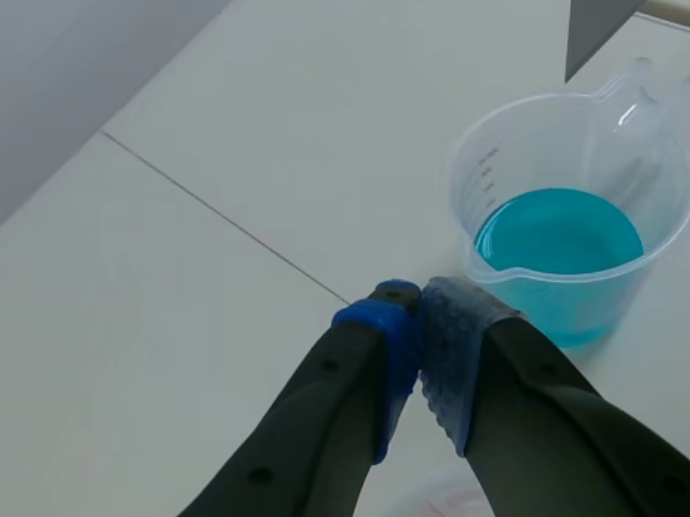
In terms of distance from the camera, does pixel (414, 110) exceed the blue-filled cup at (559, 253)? Yes.
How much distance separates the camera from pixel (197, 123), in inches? 16.5 in.
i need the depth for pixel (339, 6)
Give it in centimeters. 43.6 cm.
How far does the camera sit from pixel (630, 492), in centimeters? 6.3 cm.
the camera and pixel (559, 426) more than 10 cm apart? No.
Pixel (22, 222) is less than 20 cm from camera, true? No.
